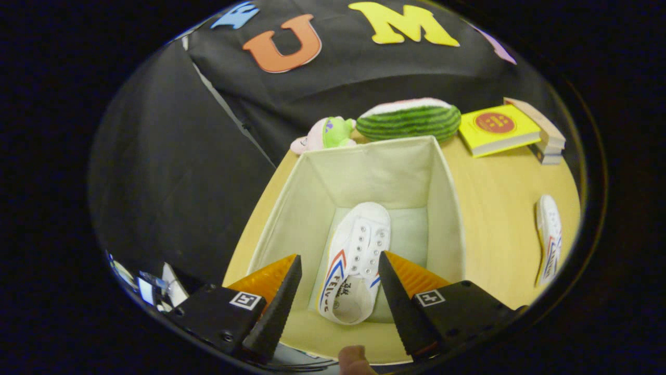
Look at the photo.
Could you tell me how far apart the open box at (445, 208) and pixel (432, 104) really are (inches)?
13 in
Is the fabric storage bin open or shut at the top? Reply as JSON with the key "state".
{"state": "open"}
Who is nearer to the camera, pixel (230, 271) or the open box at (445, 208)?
the open box at (445, 208)
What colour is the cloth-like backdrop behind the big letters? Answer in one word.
Black
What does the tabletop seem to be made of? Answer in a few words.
Light-coloured wood or wood laminate
